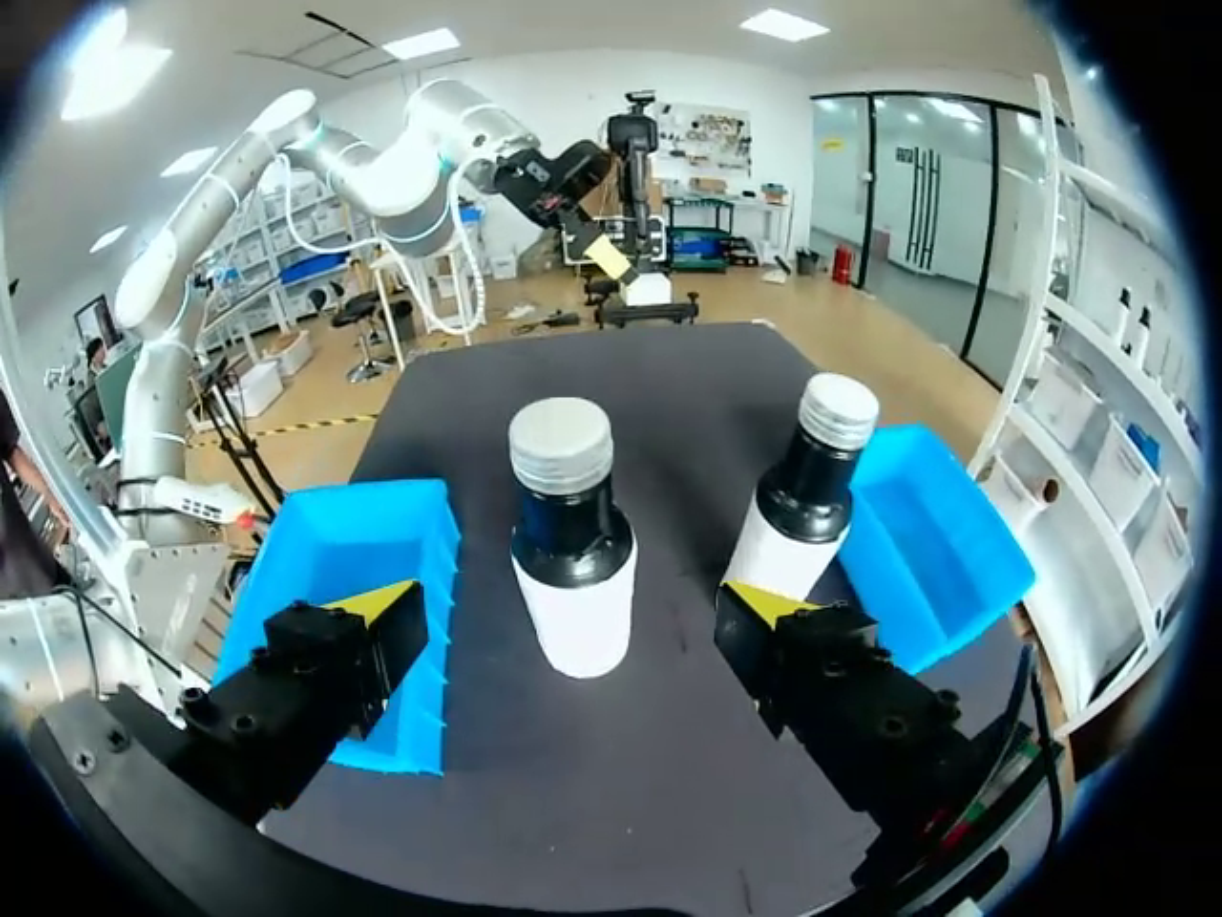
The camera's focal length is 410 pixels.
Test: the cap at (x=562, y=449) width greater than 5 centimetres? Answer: no
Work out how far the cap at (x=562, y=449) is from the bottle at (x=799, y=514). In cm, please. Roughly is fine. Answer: 13
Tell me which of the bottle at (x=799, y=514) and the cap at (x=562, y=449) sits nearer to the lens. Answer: cap
